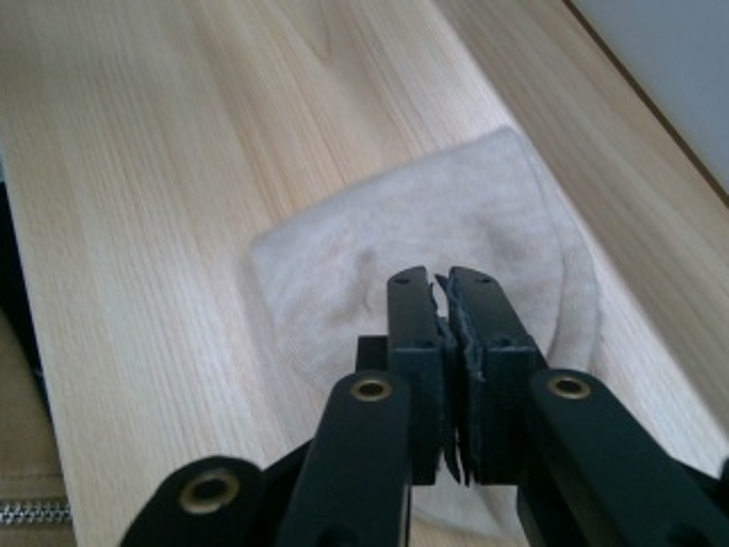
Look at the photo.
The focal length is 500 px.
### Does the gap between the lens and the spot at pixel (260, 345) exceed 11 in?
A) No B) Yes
A) No

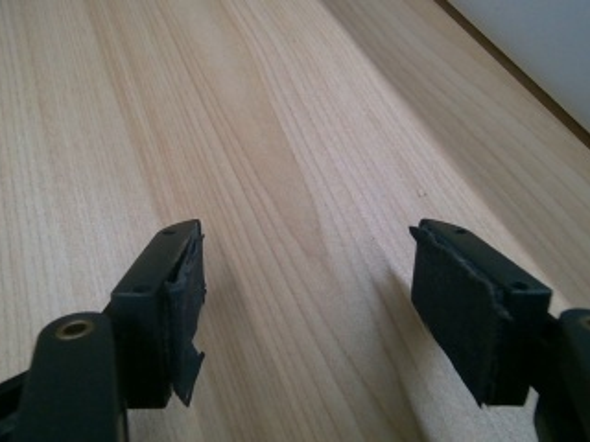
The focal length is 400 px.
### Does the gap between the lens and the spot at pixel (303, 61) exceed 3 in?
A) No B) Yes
B) Yes

